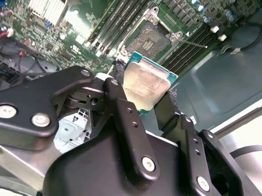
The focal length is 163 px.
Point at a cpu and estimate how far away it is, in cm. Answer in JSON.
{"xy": [145, 83], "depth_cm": 14.3}
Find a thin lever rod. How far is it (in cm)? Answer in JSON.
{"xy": [192, 43], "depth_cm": 27.2}
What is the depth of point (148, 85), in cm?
14.3
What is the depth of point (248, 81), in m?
0.194
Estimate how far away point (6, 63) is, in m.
0.292
